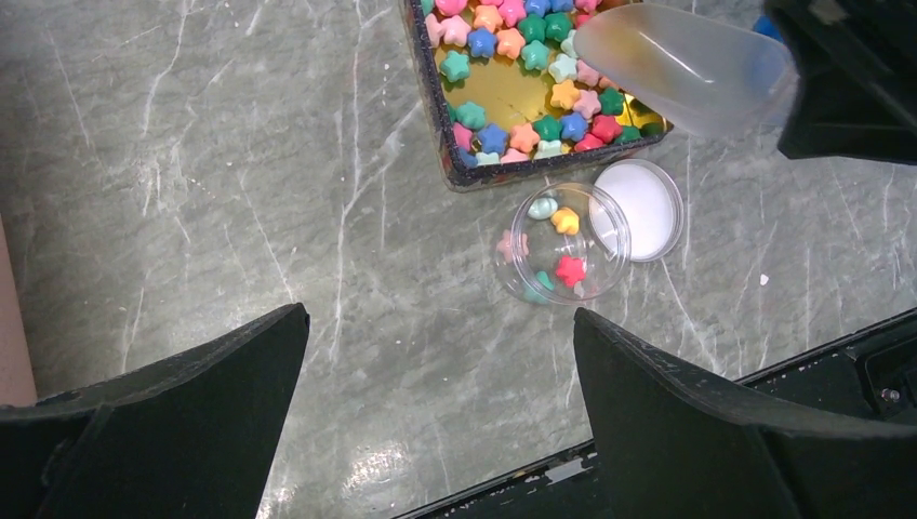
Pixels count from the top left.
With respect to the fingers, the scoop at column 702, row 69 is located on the right.
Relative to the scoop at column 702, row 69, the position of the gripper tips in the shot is lower.
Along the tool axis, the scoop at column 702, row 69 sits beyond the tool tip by 16 centimetres.
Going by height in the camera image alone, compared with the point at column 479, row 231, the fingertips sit lower.
